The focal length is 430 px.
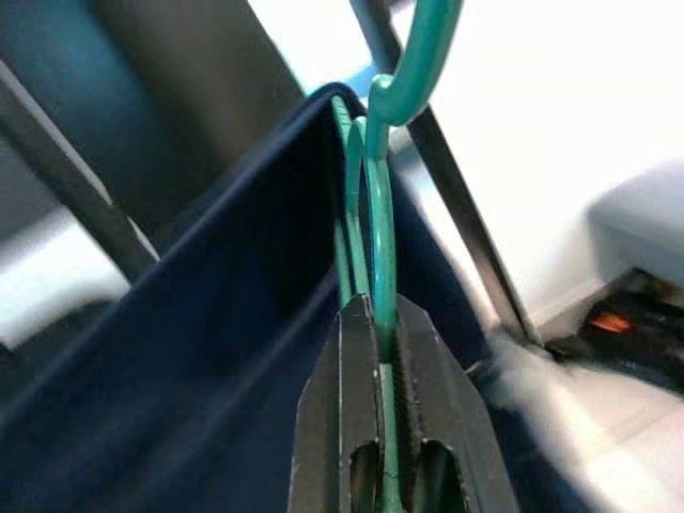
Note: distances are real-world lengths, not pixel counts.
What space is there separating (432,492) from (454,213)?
1036 mm

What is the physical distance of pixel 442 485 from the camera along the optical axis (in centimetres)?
6.5

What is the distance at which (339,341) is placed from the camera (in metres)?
0.080

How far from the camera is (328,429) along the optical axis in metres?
0.068

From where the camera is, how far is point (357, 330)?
8.3 cm

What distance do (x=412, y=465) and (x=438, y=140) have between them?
3.319 feet

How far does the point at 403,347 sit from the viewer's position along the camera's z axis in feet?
0.267

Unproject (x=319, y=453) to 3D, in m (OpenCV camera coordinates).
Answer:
(-0.003, 0.031, 0.065)

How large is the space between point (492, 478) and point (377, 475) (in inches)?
0.67

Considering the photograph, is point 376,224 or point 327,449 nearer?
point 327,449

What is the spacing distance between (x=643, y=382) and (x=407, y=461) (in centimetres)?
115.4

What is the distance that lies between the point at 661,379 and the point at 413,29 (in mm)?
1150

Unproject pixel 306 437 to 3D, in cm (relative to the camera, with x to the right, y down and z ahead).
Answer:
(-0.6, 3.0, 6.7)

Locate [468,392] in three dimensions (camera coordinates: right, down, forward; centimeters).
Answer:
(2.2, 2.6, 7.5)

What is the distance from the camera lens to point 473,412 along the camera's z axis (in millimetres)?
72

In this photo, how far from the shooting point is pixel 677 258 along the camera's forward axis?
0.860 m

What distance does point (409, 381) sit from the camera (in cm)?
7.6

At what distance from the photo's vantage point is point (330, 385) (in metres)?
0.074
